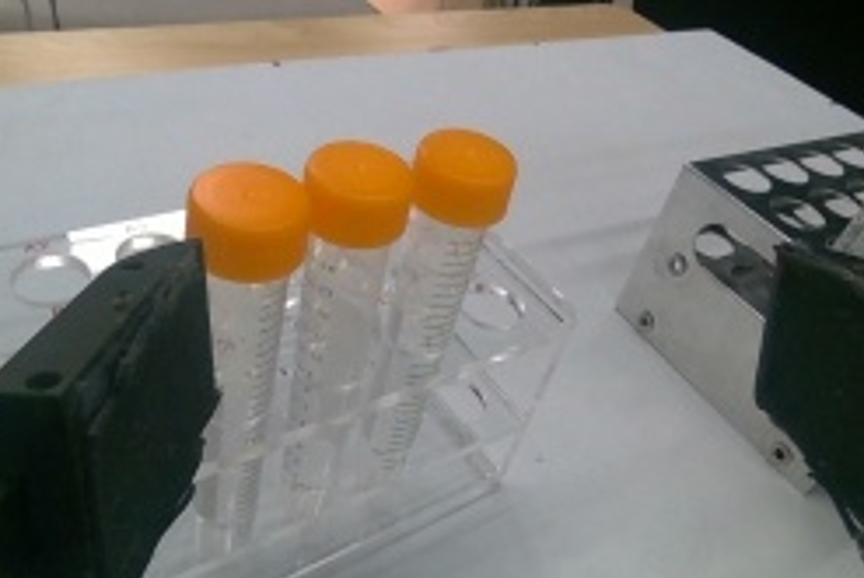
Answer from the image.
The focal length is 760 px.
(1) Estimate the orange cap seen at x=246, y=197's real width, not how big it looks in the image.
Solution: 1.9 cm
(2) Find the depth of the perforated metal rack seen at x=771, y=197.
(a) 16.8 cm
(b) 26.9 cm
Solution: (b) 26.9 cm
